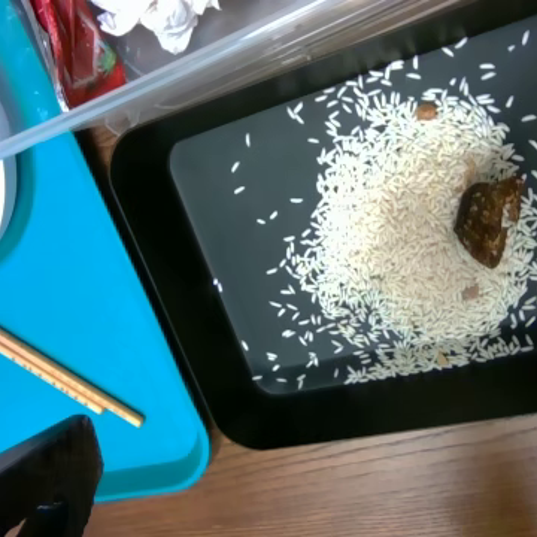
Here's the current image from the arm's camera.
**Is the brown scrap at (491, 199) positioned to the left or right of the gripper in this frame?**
right

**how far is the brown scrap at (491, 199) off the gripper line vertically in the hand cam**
You need 0.9 cm up.

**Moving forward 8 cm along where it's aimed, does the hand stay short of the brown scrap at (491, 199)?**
Yep.

